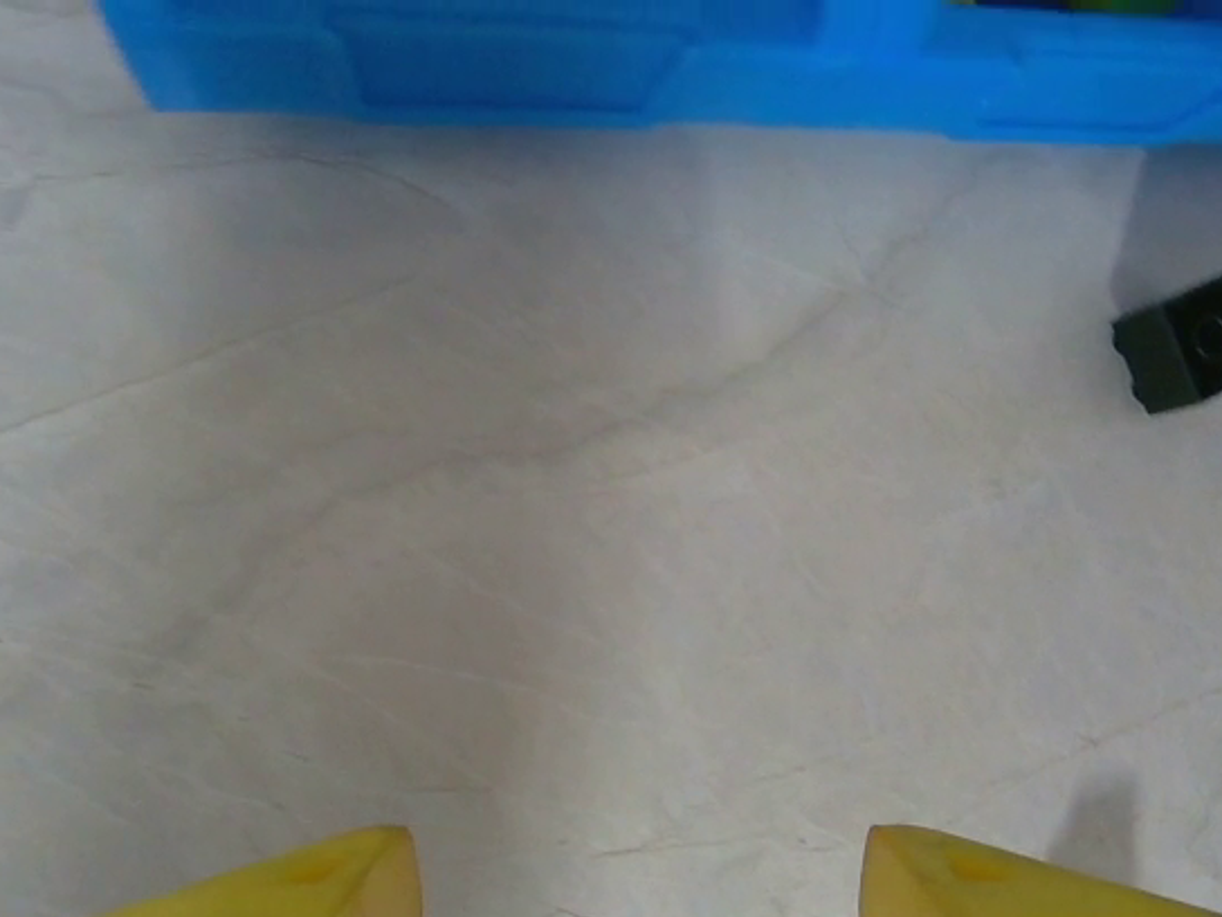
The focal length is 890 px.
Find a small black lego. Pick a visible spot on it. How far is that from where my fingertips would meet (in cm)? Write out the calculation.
Where the fingertips would meet: pixel (639, 876), depth ≈ 9.3 cm
Small black lego: pixel (1191, 347), depth ≈ 25.1 cm
Forward = object depth − fingertip depth = 25.1 − 9.3 = 15.8 cm
Right of the fingertips ≈ 16.0 cm
Down from the fingertips ≈ -9.1 cm
Straight-line distance = √(forward² + right² + down²) = √(15.8² + 16.0² + (-9.1)²) = 24.3 cm
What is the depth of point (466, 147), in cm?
22.7
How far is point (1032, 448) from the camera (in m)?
0.264
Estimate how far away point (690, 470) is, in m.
0.238
